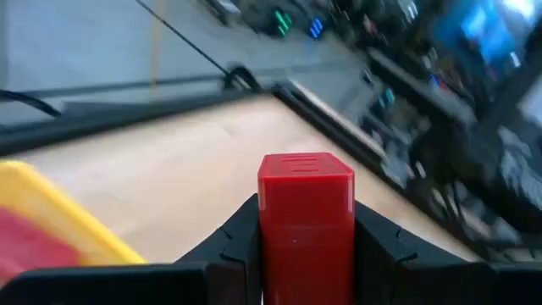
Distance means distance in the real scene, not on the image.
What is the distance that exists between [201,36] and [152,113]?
9.973ft

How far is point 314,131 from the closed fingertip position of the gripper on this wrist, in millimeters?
468

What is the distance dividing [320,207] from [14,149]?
0.276m

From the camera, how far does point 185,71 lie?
2.277 metres

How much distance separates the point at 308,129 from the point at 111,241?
0.442m

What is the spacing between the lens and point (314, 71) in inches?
165.81

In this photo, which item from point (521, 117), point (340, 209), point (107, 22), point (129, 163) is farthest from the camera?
point (107, 22)

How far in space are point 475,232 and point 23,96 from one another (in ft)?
4.904

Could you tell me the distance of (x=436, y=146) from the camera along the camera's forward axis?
524 millimetres

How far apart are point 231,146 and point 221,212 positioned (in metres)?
0.119

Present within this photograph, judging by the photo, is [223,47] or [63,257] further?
[223,47]

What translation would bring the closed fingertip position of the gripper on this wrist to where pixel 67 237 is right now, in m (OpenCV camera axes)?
(-0.135, 0.031, 0.055)

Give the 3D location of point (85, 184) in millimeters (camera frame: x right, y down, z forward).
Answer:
(-168, 26, 244)

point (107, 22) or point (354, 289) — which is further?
point (107, 22)

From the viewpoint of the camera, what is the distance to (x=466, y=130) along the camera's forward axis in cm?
48.0

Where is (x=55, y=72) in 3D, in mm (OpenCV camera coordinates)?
(-1234, -471, 1538)

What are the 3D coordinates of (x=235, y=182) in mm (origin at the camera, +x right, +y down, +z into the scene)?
(-46, 33, 340)

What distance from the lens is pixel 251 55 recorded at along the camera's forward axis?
3.375m

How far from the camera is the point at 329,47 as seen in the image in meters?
5.725

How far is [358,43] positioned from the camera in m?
5.776

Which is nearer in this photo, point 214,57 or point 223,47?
point 214,57

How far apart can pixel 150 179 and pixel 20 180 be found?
0.385 ft

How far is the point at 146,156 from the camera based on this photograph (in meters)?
0.302

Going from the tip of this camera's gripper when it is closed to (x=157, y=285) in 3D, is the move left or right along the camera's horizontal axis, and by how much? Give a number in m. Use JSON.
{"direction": "left", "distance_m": 0.025}

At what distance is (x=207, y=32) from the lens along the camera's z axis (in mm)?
3222

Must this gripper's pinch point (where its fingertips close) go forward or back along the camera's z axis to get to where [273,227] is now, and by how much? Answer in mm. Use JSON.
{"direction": "back", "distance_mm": 32}

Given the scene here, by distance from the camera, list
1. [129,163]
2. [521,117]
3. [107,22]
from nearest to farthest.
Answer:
[129,163] < [521,117] < [107,22]
